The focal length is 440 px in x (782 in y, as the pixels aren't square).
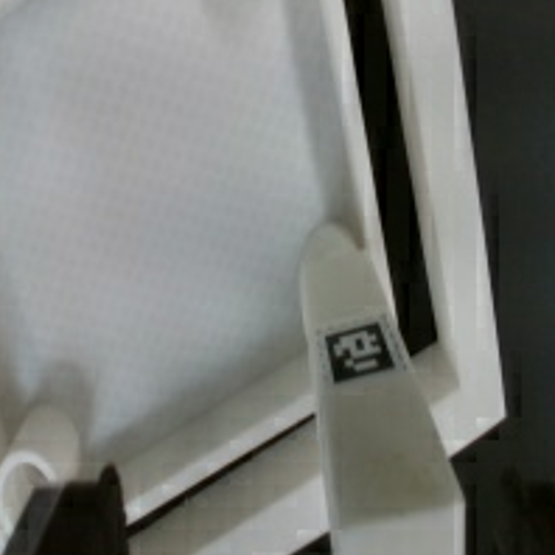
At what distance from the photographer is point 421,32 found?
18.7cm

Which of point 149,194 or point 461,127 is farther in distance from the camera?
point 149,194

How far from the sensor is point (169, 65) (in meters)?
0.211

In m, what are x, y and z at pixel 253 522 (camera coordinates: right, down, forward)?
(-0.012, 0.071, 0.229)

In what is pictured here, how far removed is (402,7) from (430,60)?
1.8 centimetres

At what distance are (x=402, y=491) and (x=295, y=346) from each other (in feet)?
0.431

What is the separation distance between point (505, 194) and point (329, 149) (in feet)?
0.306

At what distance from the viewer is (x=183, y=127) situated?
0.217 m

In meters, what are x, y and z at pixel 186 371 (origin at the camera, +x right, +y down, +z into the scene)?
(-0.050, 0.029, 0.242)

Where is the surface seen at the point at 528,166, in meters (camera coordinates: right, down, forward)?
(0.128, -0.032, 0.227)

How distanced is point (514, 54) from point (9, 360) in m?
0.273

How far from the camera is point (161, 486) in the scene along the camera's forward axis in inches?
8.98

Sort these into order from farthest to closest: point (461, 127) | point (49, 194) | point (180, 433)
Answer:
point (180, 433) → point (49, 194) → point (461, 127)

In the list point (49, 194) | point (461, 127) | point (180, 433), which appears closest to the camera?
point (461, 127)

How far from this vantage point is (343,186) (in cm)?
22.5

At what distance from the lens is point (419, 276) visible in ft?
0.778

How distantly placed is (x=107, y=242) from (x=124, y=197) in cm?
1.7

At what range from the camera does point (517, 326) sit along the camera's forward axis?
244 millimetres

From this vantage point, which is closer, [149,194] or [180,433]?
[149,194]

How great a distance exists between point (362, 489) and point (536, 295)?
0.174 metres

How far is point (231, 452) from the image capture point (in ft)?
0.737

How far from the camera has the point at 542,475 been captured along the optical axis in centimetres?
26.5

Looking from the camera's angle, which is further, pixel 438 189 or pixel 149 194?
pixel 149 194
